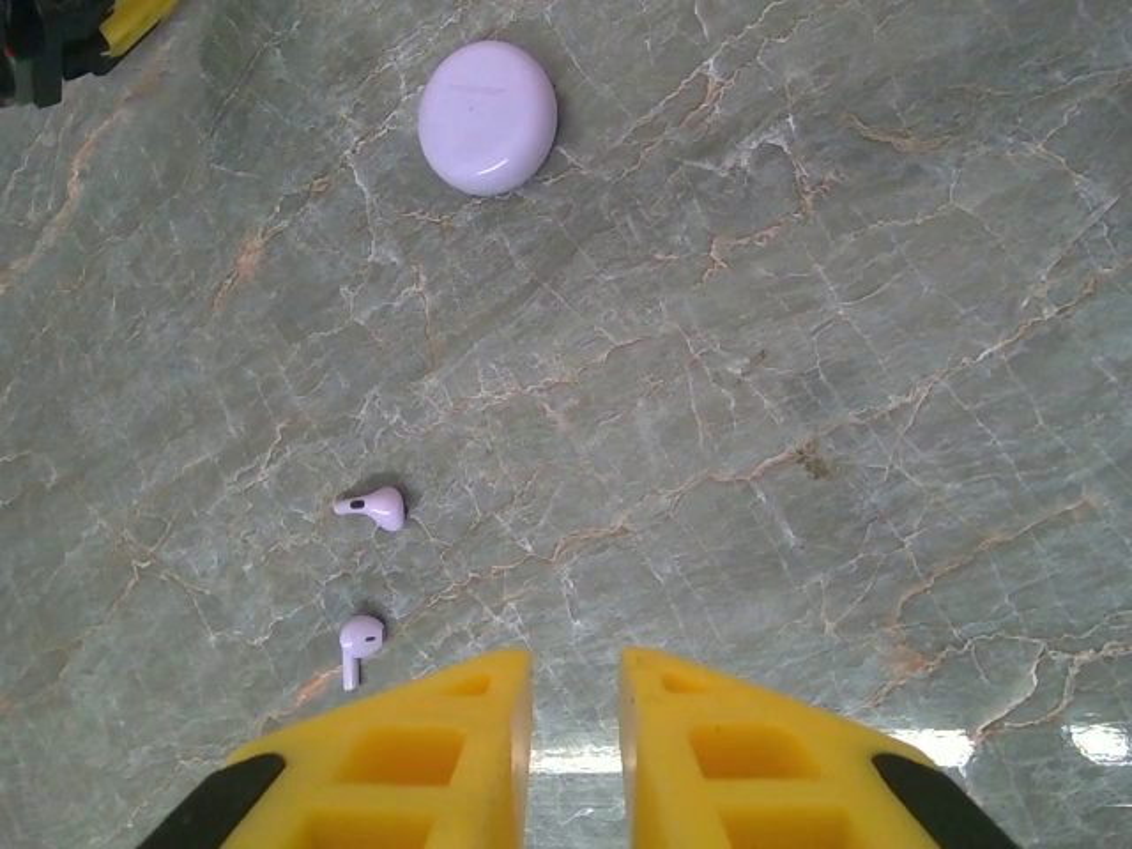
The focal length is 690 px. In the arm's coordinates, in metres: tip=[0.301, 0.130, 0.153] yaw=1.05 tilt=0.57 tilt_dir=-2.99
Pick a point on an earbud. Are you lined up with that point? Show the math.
Earbud: at (363, 635)
Going straight down, the gripper lands at: (735, 523)
Error right in the image ≈ -0.137 m
Error up in the image ≈ -0.050 m
Image right, in the arm's axes = (cos(yaw), sin(yaw)) = (cos(1.05), sin(1.05)) = (0.498, 0.867)
Image up, in the arm's axes = (-sin(yaw), cos(yaw)) = (-0.867, 0.498)
Move = error right · image right + error up · image up = -0.137 · (0.498, 0.867) + (-0.050) · (-0.867, 0.498) = (-0.025, -0.144) m
Goal = tip + move = (0.301, 0.130) + (-0.025, -0.144) = (0.276, -0.014) m
Length of the move = √((-0.025)² + (-0.144)²) = 0.146 m
Lined up (within 0.02 m)? 0.146 ≥ 0.02, so no
